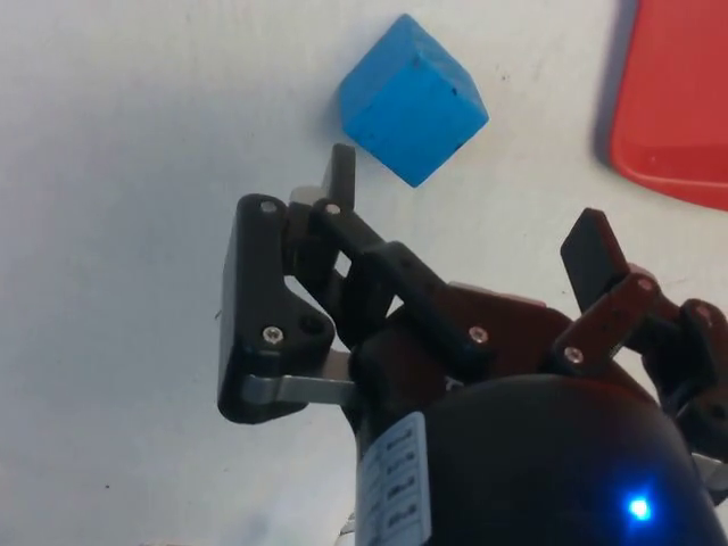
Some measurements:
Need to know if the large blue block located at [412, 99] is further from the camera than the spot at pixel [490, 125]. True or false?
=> False.
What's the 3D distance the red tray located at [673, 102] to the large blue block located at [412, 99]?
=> approx 15.4 centimeters
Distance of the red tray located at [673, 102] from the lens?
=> The depth is 37.2 centimeters.
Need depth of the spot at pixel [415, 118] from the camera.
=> Roughly 32.3 centimeters from the viewpoint.
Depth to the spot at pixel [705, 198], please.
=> Roughly 39.7 centimeters from the viewpoint.
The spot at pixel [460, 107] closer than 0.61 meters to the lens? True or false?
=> True.
